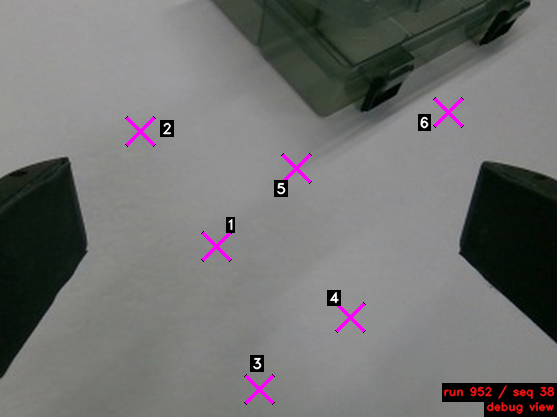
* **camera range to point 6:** 0.245 meters
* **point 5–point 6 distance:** 0.110 meters
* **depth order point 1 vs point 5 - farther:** point 5
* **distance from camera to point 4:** 0.176 meters
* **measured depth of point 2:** 0.197 meters
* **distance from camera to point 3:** 0.154 meters
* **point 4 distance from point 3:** 0.052 meters
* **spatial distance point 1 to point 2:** 0.076 meters
